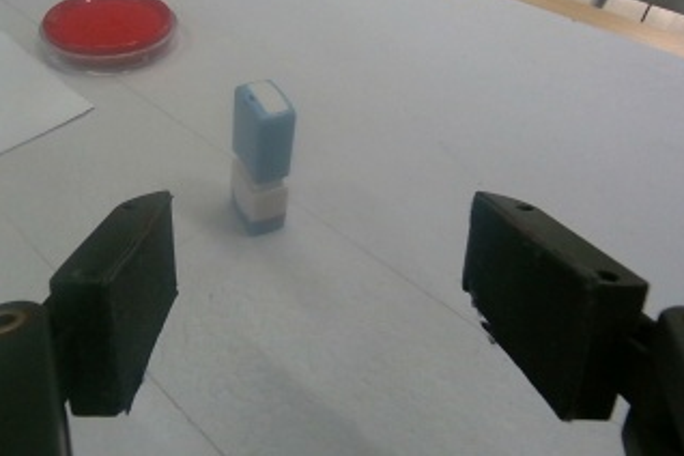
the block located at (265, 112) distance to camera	0.154 meters.
